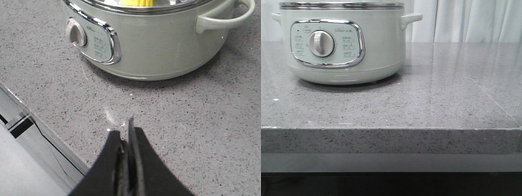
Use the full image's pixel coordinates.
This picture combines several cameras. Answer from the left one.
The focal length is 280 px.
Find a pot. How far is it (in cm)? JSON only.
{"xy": [157, 30], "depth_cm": 31.7}
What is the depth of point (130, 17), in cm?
31.0
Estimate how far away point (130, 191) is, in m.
0.10
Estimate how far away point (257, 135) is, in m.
0.35
